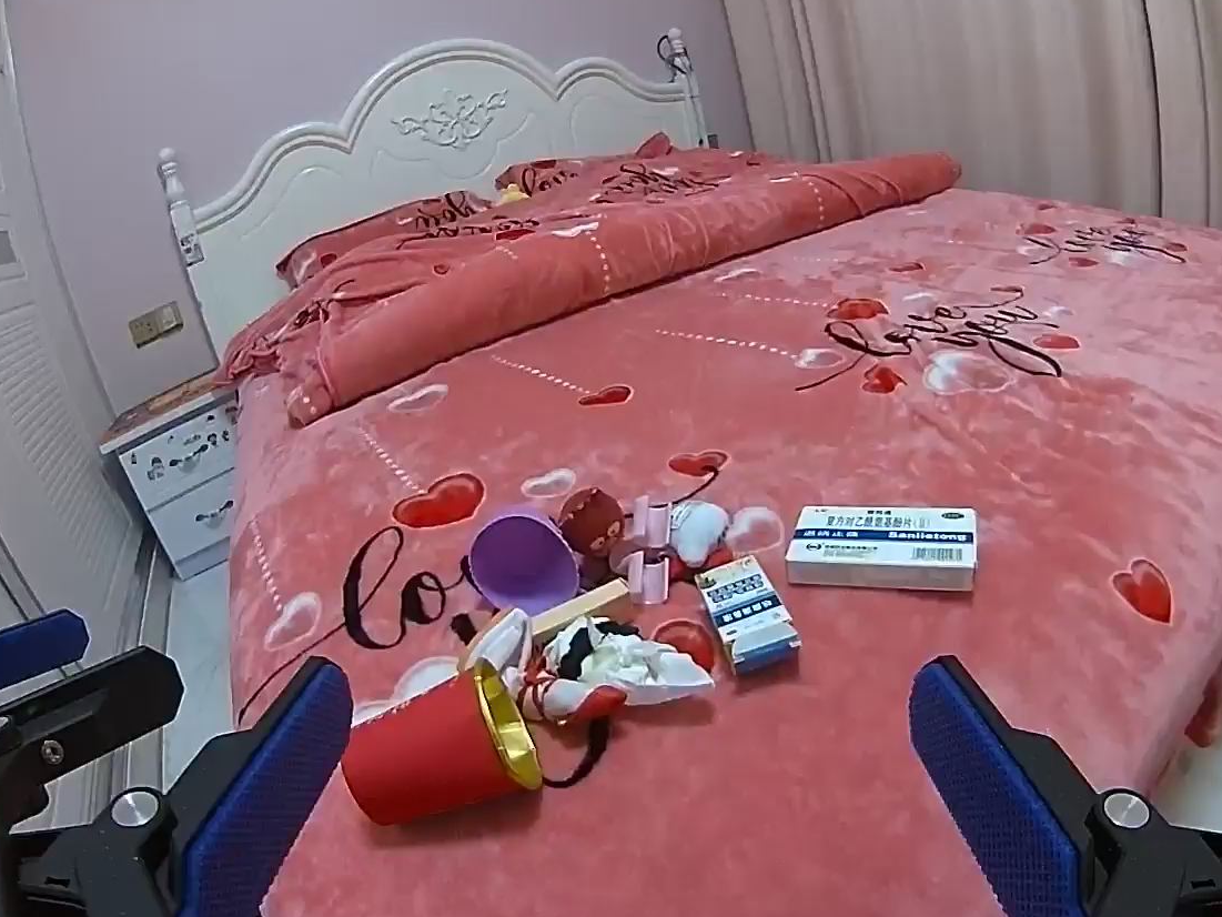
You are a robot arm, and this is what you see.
Query: The flat white medicine box at [884, 548] to the small blue-and-white carton at [745, 617], how far? Use a full sentence.
Result: Between the flat white medicine box and the small blue-and-white carton, the distance is 3.8 inches.
Query: To pick up the small blue-and-white carton, how wide is it across? Use a full sentence.
Result: The width of the small blue-and-white carton is 1.5 inches.
Query: Along the viewing direction, how far away is the small blue-and-white carton? Use a full sentence.
Result: The camera is separated from the small blue-and-white carton by 13.5 inches.
